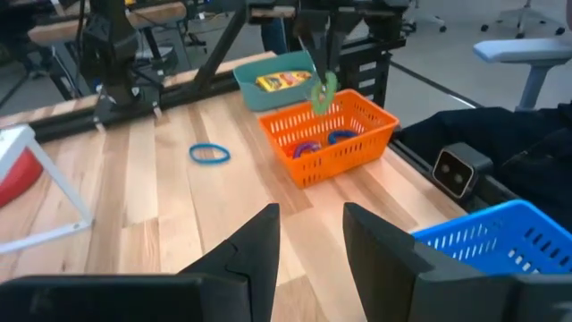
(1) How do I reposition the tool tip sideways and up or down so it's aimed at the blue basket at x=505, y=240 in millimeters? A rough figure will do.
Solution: right 183 mm / down 96 mm
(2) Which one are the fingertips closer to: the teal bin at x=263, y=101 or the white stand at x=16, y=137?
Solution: the white stand
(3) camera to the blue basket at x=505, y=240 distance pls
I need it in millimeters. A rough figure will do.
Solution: 255 mm
